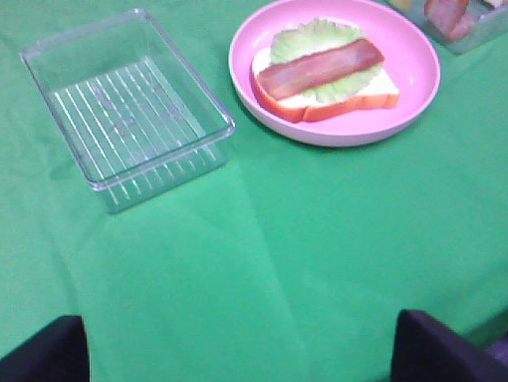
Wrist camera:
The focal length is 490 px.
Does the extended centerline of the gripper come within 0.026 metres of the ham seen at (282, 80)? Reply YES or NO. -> NO.
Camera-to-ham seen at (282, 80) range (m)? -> Approximately 0.480 metres.
